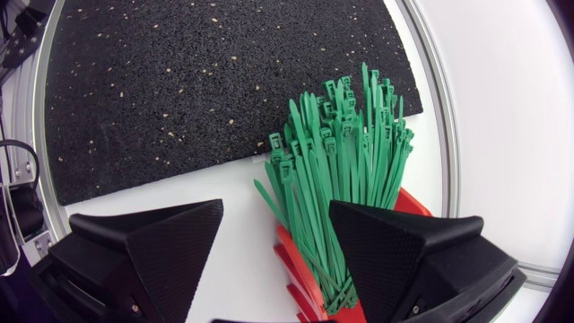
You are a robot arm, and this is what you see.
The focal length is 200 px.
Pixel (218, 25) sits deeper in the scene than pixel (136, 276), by 159 millimeters.
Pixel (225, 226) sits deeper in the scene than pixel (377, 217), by 149 millimeters.
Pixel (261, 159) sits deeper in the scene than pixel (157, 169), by 43 millimeters.
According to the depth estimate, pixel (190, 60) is 189 millimeters from the camera.
